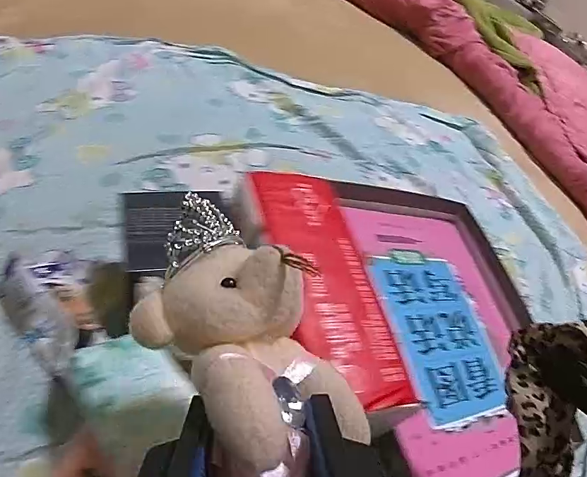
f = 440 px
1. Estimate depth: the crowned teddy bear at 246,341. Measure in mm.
Roughly 120 millimetres.
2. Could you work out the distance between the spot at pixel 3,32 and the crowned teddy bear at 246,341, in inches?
My estimate is 24.4 inches.
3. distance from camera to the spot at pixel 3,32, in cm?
It's roughly 46.6 centimetres from the lens.
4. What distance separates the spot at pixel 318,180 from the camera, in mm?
Close to 317 millimetres.
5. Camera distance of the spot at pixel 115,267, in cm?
31.0 centimetres, roughly.
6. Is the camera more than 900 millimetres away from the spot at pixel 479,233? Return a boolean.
false
